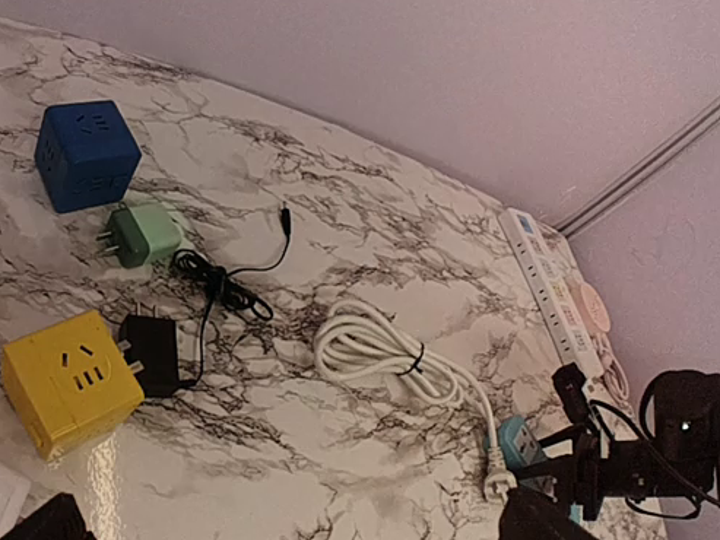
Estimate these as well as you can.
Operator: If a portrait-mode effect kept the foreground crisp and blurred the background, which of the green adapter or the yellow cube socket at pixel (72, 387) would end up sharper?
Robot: the yellow cube socket
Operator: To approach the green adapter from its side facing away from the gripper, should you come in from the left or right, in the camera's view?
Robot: left
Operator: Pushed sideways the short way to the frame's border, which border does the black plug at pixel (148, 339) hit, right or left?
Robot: left
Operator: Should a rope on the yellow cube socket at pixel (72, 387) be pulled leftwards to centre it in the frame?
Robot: no
